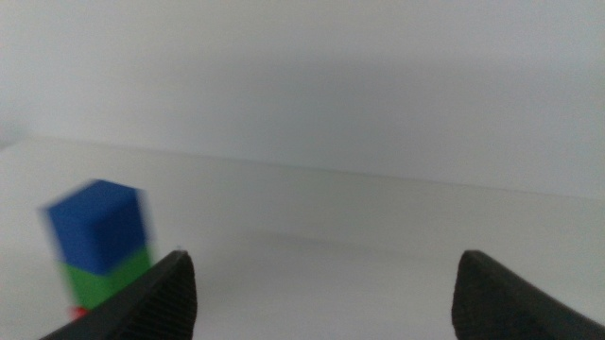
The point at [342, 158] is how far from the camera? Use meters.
0.626 meters
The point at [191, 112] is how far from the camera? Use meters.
0.661 meters
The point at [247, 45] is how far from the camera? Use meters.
0.577 meters
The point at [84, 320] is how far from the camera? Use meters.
0.079 meters
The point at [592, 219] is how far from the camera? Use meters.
0.527 meters
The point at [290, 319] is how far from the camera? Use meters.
0.396 meters
